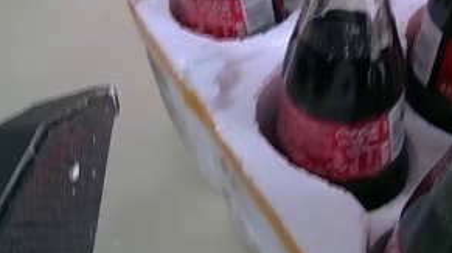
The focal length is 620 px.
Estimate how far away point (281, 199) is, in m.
0.213
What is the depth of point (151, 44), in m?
0.288
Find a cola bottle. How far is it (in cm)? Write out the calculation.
Pixel: (342, 106)
Edge pixels: (284, 60), (402, 55)
Span in pixels = √((402 - 284)² + (60 - 55)²) = 118 px
Real span ≈ 4.1 cm
Distance = focal length · real span / span in pixels = 620 · 4.1 / 118 = 21.5 cm
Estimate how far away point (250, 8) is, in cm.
27.5
